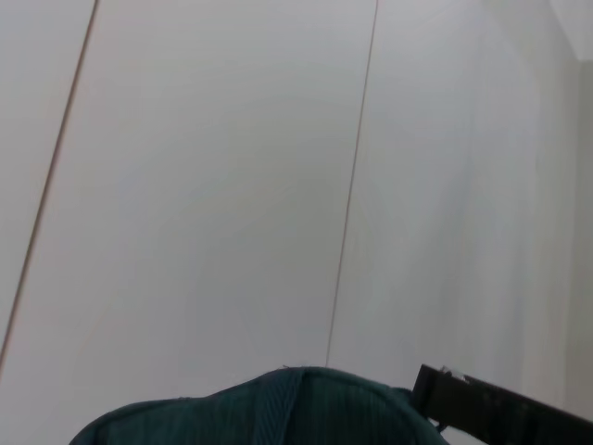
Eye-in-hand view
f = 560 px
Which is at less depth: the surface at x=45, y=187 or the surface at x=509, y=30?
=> Pretty sure it's the surface at x=45, y=187.
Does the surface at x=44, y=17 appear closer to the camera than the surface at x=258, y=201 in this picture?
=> yes
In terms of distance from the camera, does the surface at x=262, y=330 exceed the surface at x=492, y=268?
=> no
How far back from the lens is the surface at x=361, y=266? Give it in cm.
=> Approximately 72.0cm.
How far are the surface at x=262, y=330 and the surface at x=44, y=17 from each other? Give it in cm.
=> 34.0cm
